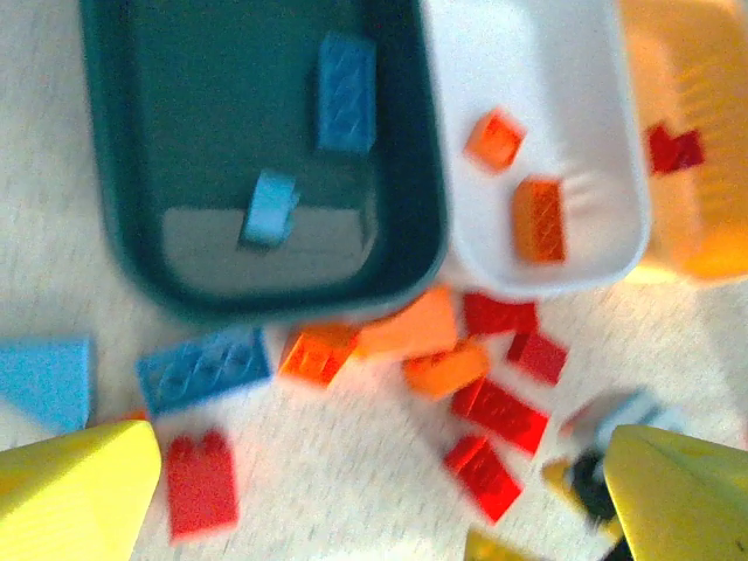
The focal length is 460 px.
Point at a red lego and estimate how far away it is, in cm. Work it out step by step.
Position in the image: (471, 461)
Edges: (458, 443), (509, 505)
Span in pixels = sqrt((509 - 458)^2 + (505 - 443)^2) = 80 px
True span: about 5.1 cm
Depth = focal length * true span / span in pixels = 460 * 5.1 / 80 = 29.3 cm
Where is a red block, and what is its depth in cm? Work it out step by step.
Position in the image: (203, 505)
Edges: (198, 443), (205, 534)
Span in pixels = sqrt((205 - 198)^2 + (534 - 443)^2) = 91 px
True span: about 4.2 cm
Depth = focal length * true span / span in pixels = 460 * 4.2 / 91 = 21.2 cm
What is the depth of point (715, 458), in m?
0.073
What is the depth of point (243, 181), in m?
0.266
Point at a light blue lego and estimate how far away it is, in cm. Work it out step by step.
Position in the image: (44, 380)
Edges: (46, 340), (46, 427)
Span in pixels = 427 - 340 = 87 px
True span: about 3.8 cm
Depth = focal length * true span / span in pixels = 460 * 3.8 / 87 = 20.1 cm
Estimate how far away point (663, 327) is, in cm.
40.3
